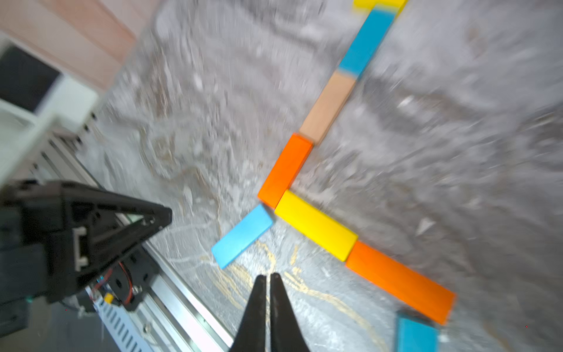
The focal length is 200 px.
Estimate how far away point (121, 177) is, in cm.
34.2
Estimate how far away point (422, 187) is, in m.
0.208
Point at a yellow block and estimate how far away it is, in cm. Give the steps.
Pixel: (311, 223)
Endpoints: (307, 236), (323, 213)
Span in the image = sqrt((323 - 307)**2 + (236 - 213)**2) = 28 px
True span ~ 3.0 cm
Distance = focal length * true span / span in the image = 200 * 3.0 / 28 = 21.4 cm
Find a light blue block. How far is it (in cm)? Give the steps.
Pixel: (257, 221)
Endpoints: (216, 259), (267, 212)
Span in the image = sqrt((267 - 216)**2 + (259 - 212)**2) = 69 px
True span ~ 8.6 cm
Distance = focal length * true span / span in the image = 200 * 8.6 / 69 = 24.9 cm
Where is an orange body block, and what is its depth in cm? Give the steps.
Pixel: (431, 298)
Endpoints: (393, 295), (408, 268)
Span in the image = sqrt((408 - 393)**2 + (295 - 268)**2) = 31 px
True span ~ 2.8 cm
Distance = focal length * true span / span in the image = 200 * 2.8 / 31 = 18.1 cm
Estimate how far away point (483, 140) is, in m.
0.200
